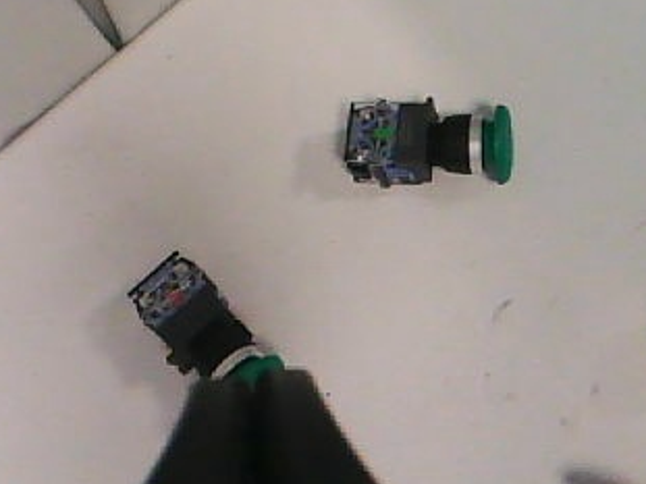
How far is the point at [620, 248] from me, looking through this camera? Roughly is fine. 483 millimetres
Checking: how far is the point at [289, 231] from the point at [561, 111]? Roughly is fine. 149 millimetres
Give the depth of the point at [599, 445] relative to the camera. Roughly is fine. 459 millimetres
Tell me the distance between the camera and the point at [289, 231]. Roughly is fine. 519 millimetres
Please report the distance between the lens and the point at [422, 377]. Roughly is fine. 483 millimetres
